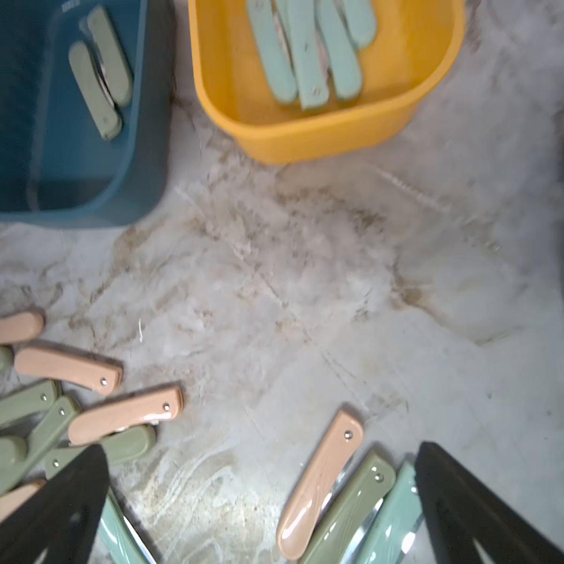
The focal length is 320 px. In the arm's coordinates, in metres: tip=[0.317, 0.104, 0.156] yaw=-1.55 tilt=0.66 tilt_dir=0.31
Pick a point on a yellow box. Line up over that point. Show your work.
Yellow box: at (412, 51)
Where the gripper would land: (307, 387)
Offset right in the picture ≈ 0.083 m
Offset up in the picture ≈ 0.232 m
Picture right, in the arm's axes = (cos(yaw), sin(yaw)) = (cos(-1.55), sin(-1.55)) = (0.021, -1.000)
Picture up, in the arm's axes = (-sin(yaw), cos(yaw)) = (1.000, 0.021)
Move = offset right × picture right + offset up × picture up = 0.083 × (0.021, -1.000) + 0.232 × (1.000, 0.021) = (0.234, -0.078) m
New position = tip + move = (0.317, 0.104) + (0.234, -0.078) = (0.551, 0.026) m
Length of the move = √(0.234² + (-0.078)²) = 0.247 m
Lined up to begin with (within 0.02 m)? 0.247 ≥ 0.02, so no
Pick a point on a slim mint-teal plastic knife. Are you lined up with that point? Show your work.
Slim mint-teal plastic knife: at (387, 541)
Where the gripper would land: (307, 387)
Offset right in the picture ≈ 0.051 m
Offset up in the picture ≈ -0.086 m
Picture right, in the arm's axes = (cos(yaw), sin(yaw)) = (cos(-1.55), sin(-1.55)) = (0.021, -1.000)
Picture up, in the arm's axes = (-sin(yaw), cos(yaw)) = (1.000, 0.021)
Move = offset right × picture right + offset up × picture up = 0.051 × (0.021, -1.000) + (-0.086) × (1.000, 0.021) = (-0.085, -0.053) m
New position = tip + move = (0.317, 0.104) + (-0.085, -0.053) = (0.232, 0.051) m
Length of the move = √((-0.085)² + (-0.053)²) = 0.100 m
Lined up (within 0.02 m)? 0.100 ≥ 0.02, so no
